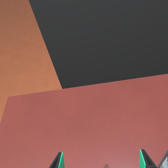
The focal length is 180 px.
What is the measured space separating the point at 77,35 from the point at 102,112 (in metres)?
0.424

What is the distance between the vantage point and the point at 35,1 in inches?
20.72

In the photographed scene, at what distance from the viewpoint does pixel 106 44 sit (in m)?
0.664

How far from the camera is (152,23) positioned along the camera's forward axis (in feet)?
1.980

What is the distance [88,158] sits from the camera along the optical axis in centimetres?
22.9

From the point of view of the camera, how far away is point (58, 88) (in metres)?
1.368

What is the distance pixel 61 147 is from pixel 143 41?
555 millimetres

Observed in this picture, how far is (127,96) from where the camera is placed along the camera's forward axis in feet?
0.911

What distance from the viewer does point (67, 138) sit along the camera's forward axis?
0.819 feet

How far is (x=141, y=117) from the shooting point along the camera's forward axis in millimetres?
252

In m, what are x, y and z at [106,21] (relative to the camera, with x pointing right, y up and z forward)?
(0.077, 0.214, 0.590)

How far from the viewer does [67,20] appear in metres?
0.580

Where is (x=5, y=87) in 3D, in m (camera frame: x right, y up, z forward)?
(-0.617, -0.028, 1.450)

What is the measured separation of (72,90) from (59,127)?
0.065 meters

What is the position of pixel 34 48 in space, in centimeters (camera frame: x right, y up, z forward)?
(-47.2, 34.4, 172.5)
